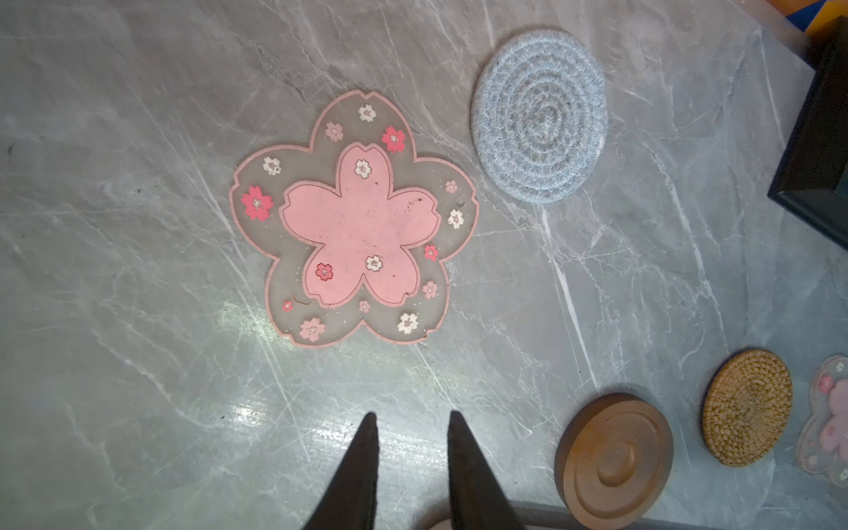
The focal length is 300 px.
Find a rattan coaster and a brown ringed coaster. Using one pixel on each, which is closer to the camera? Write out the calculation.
Rattan coaster: pixel (749, 394), depth ≈ 28.0 cm
Brown ringed coaster: pixel (616, 444), depth ≈ 25.0 cm
Compare the depths: 25.0 < 28.0
Closer: brown ringed coaster
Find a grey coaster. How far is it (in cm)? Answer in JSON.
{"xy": [540, 100], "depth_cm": 20.2}
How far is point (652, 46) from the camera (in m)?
0.22
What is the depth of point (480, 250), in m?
0.21
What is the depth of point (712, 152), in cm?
24.4
